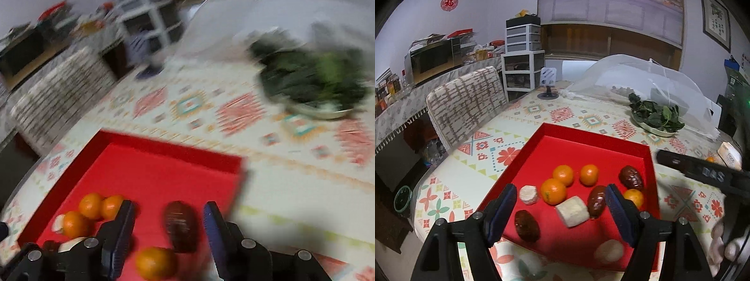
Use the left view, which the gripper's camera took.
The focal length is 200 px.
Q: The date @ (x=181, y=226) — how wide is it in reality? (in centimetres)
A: 3.2 centimetres wide.
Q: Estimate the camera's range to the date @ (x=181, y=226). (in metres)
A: It's about 0.162 metres away.
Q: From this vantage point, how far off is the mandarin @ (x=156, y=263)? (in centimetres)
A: Looks like 14.3 centimetres.
